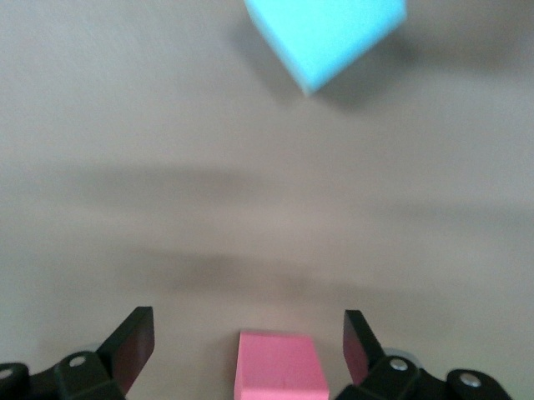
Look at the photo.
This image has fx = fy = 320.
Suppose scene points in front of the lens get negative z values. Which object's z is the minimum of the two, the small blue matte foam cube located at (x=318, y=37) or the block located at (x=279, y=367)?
The block

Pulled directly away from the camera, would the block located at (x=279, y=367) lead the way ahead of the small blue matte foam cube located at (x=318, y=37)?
Yes

